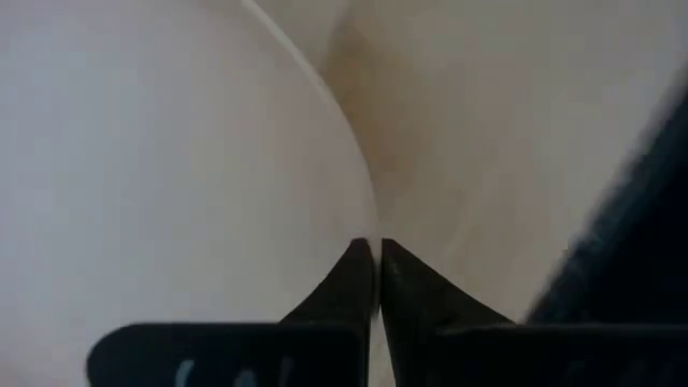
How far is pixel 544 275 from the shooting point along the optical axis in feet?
0.60

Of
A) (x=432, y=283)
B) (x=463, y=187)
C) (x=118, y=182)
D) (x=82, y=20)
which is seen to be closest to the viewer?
(x=432, y=283)

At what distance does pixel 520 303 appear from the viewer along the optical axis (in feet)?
0.62

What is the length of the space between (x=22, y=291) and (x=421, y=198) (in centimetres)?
17.6

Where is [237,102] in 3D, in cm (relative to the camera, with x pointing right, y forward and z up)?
(-3.9, 12.2, 3.3)

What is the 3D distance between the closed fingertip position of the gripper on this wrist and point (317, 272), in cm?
3.6

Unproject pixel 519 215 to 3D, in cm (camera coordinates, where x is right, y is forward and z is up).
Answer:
(8.5, 17.0, -0.9)

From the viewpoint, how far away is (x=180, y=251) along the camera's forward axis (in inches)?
5.70

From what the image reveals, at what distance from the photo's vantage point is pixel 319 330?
0.118 ft

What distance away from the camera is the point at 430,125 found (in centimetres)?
14.9

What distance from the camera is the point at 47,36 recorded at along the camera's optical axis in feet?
0.38

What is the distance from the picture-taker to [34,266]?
143mm

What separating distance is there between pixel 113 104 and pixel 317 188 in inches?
3.16

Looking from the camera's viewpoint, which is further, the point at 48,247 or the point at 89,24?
the point at 48,247

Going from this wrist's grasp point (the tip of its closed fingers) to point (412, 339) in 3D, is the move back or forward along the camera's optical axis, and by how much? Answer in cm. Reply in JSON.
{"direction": "back", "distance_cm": 4.1}

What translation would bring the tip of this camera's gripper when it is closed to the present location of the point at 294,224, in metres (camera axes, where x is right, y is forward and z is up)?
(-0.031, 0.025, 0.009)

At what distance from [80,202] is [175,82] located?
0.214 feet

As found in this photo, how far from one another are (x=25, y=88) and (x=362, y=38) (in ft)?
0.40

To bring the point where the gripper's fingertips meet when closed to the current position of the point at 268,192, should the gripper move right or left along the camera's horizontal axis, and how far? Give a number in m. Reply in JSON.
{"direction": "left", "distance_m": 0.040}

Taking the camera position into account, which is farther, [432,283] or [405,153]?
[405,153]

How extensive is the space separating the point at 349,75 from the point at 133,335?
12.3 cm

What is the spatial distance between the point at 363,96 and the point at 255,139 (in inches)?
1.86

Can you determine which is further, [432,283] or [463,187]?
[463,187]

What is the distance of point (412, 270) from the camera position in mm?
81

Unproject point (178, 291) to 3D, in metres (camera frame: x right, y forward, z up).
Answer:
(-0.072, 0.148, -0.040)

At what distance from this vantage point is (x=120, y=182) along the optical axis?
0.14 meters

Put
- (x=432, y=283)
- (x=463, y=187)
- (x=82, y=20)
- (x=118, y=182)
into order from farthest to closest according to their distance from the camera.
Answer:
(x=463, y=187) → (x=118, y=182) → (x=82, y=20) → (x=432, y=283)
